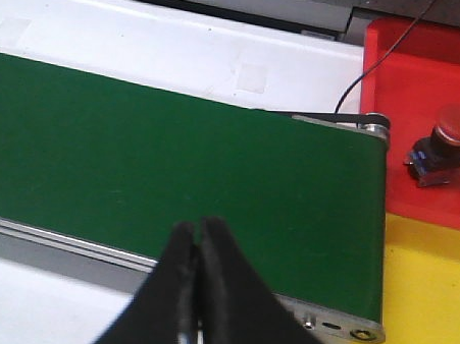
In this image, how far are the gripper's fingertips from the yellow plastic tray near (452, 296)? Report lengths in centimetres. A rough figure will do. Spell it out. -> Thirty-five centimetres.
